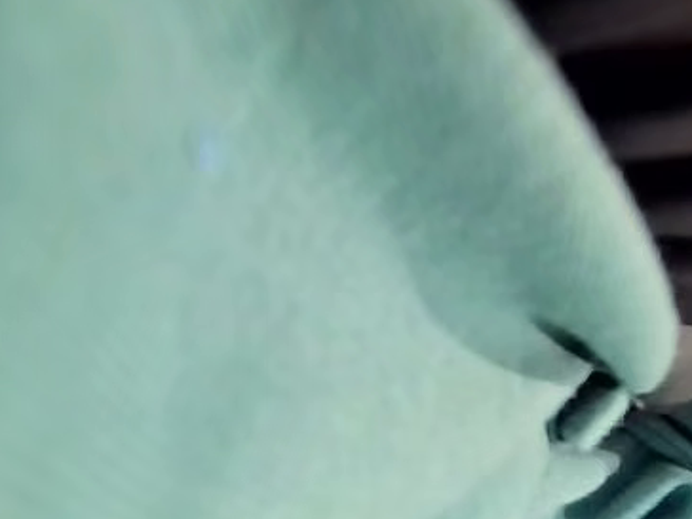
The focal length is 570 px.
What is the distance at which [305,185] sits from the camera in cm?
6.1

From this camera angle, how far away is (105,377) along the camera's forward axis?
0.053m

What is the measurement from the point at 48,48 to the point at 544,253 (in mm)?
57

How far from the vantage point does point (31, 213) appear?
0.052m

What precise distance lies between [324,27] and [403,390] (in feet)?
0.142

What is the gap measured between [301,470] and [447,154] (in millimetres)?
41

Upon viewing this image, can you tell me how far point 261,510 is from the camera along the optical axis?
0.214 feet

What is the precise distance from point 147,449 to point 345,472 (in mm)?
27

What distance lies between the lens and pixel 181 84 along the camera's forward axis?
5.6 centimetres

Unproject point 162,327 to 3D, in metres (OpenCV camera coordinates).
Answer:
(-0.019, 0.007, 0.057)

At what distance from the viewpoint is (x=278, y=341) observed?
0.208 feet

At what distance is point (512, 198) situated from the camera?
66 mm

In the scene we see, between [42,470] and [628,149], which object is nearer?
[42,470]

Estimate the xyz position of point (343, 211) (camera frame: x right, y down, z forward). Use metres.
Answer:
(0.000, -0.005, 0.064)

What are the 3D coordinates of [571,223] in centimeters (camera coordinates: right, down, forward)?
(2.7, -0.4, 6.8)

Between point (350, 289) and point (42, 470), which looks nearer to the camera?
point (42, 470)

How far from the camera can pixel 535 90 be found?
0.059 m

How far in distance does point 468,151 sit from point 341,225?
0.016m

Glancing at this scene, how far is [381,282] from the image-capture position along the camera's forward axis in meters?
0.068
